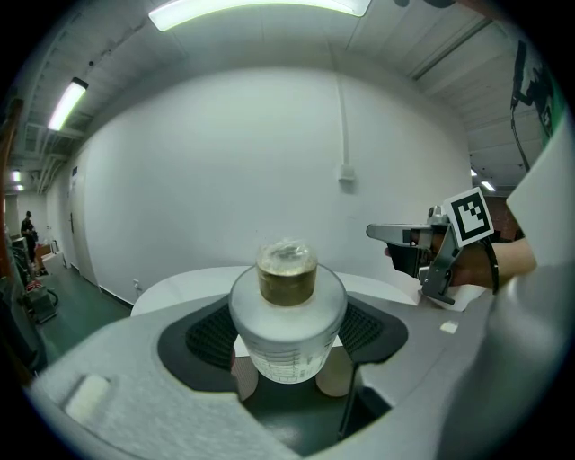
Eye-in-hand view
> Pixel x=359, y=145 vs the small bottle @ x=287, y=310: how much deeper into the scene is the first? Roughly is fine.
68 cm
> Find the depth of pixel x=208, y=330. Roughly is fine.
5 cm
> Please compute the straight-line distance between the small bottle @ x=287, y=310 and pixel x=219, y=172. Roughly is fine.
87 cm
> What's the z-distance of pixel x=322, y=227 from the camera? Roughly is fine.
81 cm
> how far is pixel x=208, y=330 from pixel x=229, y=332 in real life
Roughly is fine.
2 cm
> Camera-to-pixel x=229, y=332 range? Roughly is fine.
7 cm
